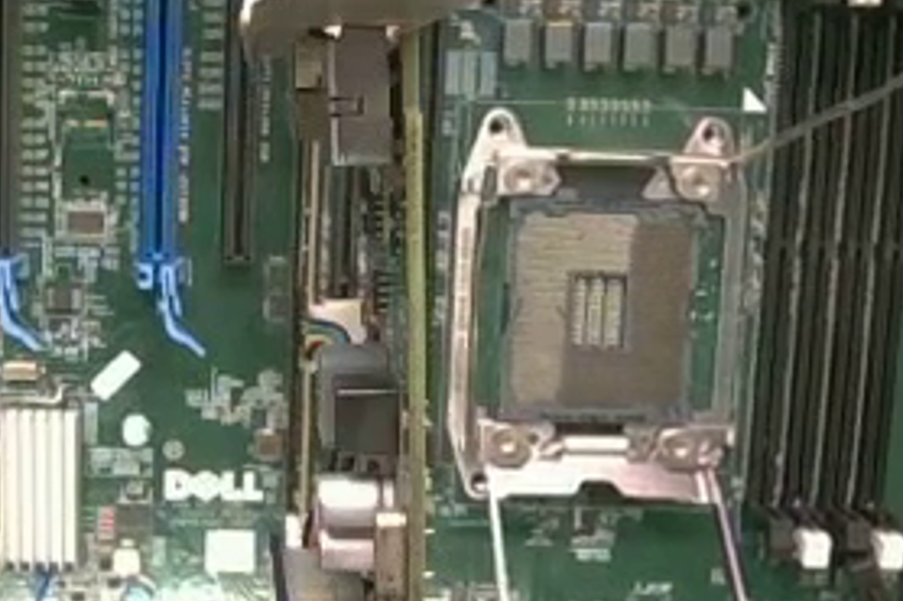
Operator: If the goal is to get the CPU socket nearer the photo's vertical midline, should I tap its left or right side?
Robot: Right.
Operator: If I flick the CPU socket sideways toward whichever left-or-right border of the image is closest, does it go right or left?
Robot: Right.
